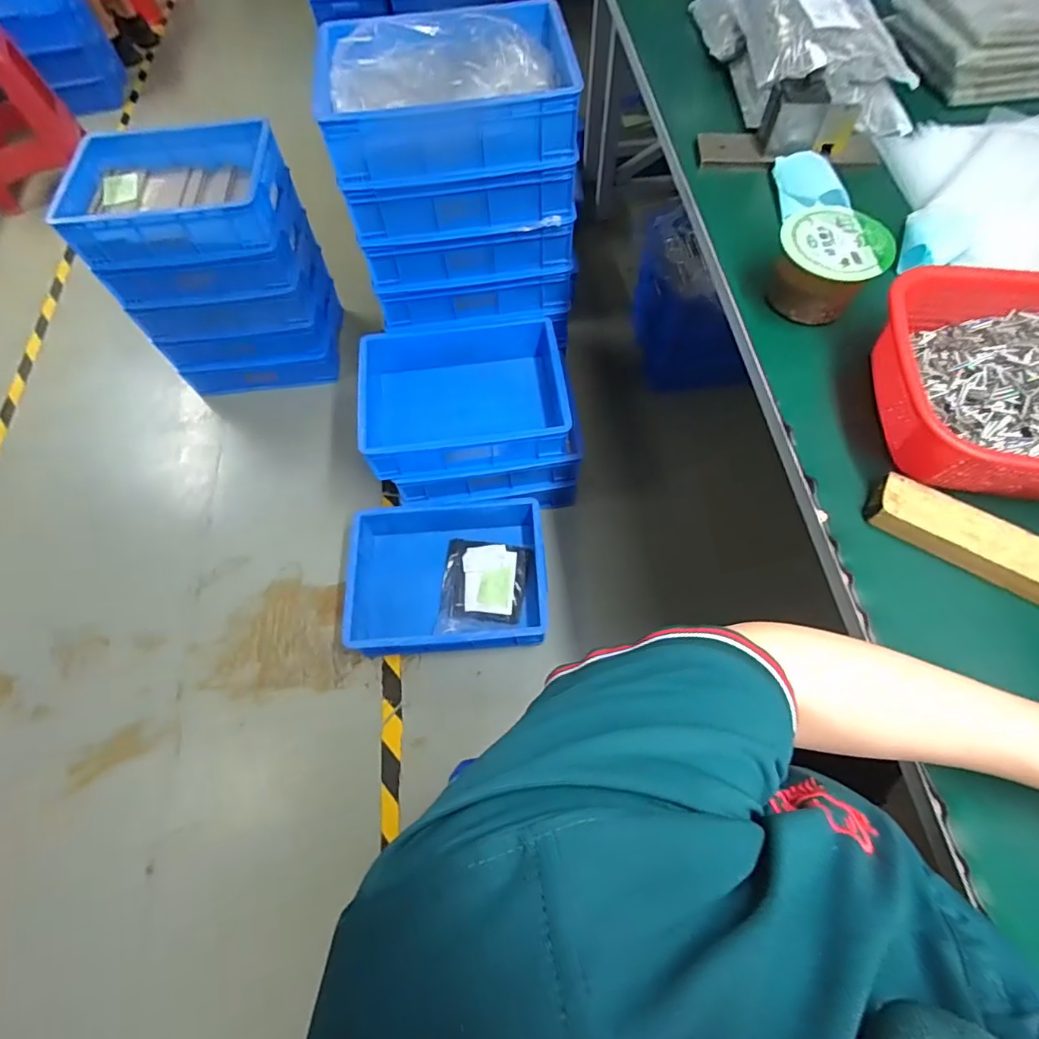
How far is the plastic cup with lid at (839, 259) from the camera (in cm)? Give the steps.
Endpoints: (773, 265), (893, 265)
Physical span ≈ 11.7 cm
Span in the image = 893 - 773 = 120 px
Focal length ≈ 540 px
Depth = focal length * physical span / span in the image = 540 * 11.7 / 120 = 52.6 cm
